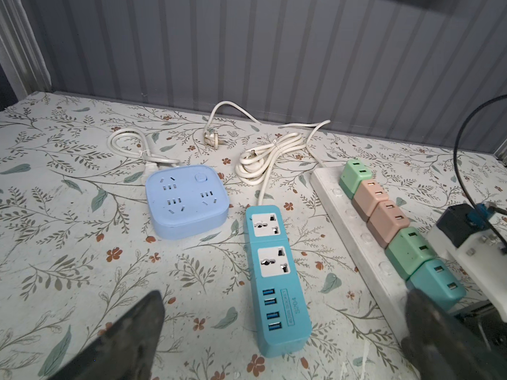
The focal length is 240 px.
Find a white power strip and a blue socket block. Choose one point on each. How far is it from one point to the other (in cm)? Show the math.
White power strip: at (349, 232), depth ≈ 34.5 cm
Blue socket block: at (187, 203), depth ≈ 31.7 cm
Gap across the image ≈ 22.3 cm
Depth gap = 34.5 − 31.7 = 2.8 cm
Straight-line distance = √(gap across the image² + depth gap²) = √(22.3² + 2.8²) = 22.5 cm
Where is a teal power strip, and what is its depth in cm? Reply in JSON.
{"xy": [276, 286], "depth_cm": 26.3}
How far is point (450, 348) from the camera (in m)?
0.07
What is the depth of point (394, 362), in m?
0.26
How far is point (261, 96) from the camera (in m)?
0.58
